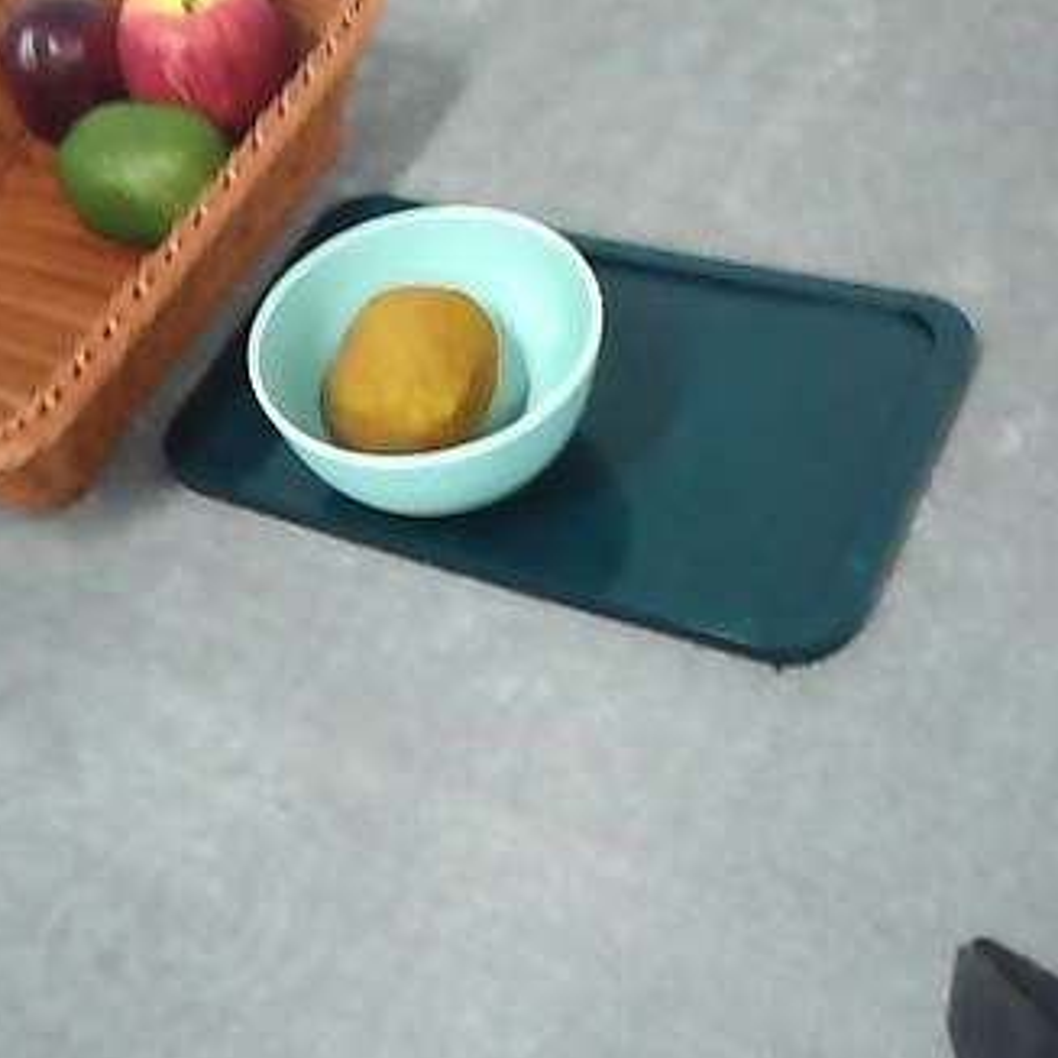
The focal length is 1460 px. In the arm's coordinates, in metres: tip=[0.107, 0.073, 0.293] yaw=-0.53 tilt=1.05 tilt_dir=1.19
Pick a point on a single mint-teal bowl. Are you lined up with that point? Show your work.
Single mint-teal bowl: pixel (548, 393)
Spot straight below the gripper: below the image
Gap right in the image ~ -0.011 m
Gap up in the image ~ 0.326 m
Image right, in the arm's axes = (cos(yaw), sin(yaw)) = (cos(-0.53), sin(-0.53)) = (0.863, -0.506)
Image up, in the arm's axes = (-sin(yaw), cos(yaw)) = (0.506, 0.863)
Move = gap right * image right + gap up * image up = -0.011 * (0.863, -0.506) + 0.326 * (0.506, 0.863) = (0.155, 0.287) m
Target = tip + move = (0.107, 0.073) + (0.155, 0.287) = (0.262, 0.360) m
Length of the move = sqrt(0.155**2 + 0.287**2) = 0.326 m
Lined up (within 0.02 m)? 0.326 >= 0.02, so no
